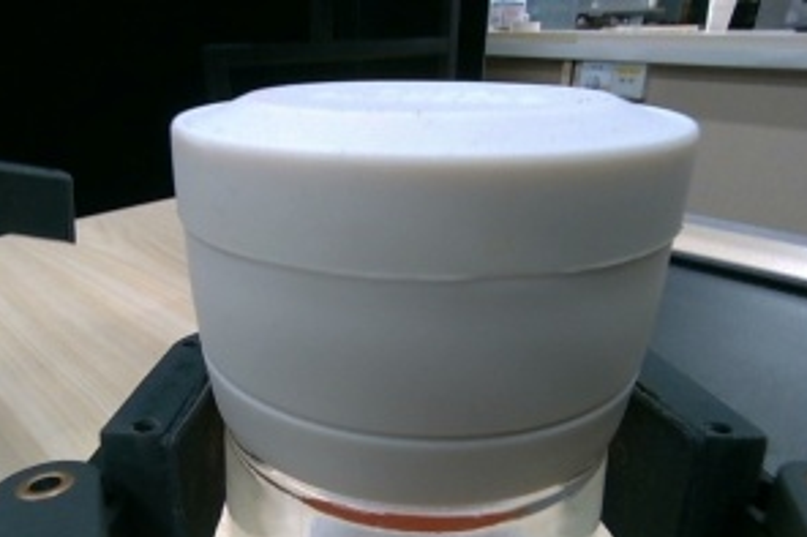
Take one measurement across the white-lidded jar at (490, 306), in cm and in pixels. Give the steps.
Physical size ~ 5.2 cm
Edges: (205, 350), (661, 280)
Size in pixels = sqrt((661 - 205)**2 + (350 - 280)**2) = 461 px
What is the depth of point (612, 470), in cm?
8.8
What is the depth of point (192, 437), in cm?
7.6
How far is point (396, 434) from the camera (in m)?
0.061
